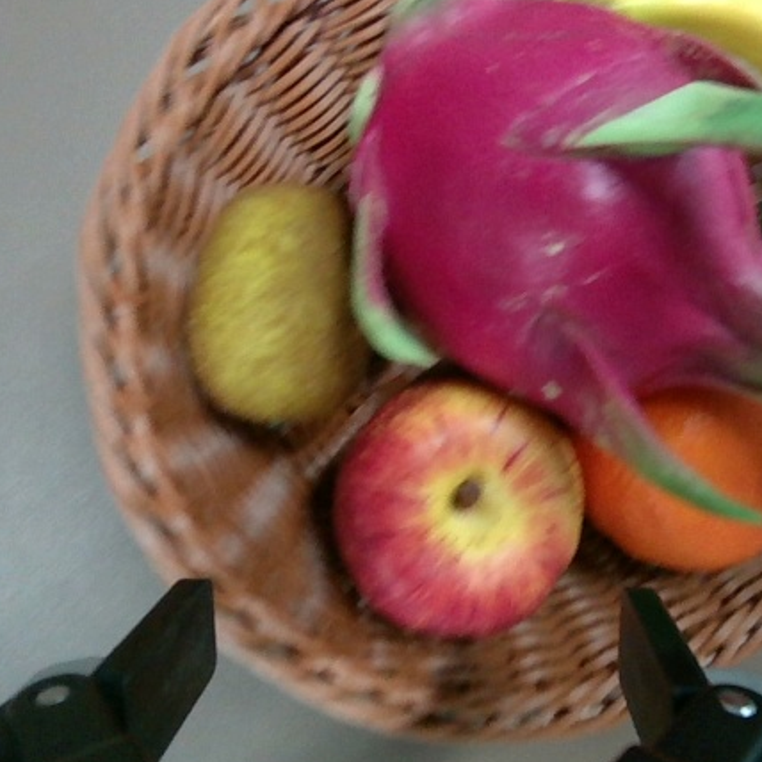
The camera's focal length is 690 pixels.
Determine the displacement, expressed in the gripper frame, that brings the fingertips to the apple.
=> 0.4 in right, then 1.1 in up, then 0.8 in forward
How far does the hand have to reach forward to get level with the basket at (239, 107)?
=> 1.7 in
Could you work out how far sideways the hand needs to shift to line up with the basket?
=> 2.1 in left
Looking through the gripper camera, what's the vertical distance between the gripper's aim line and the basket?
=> 5.2 in up
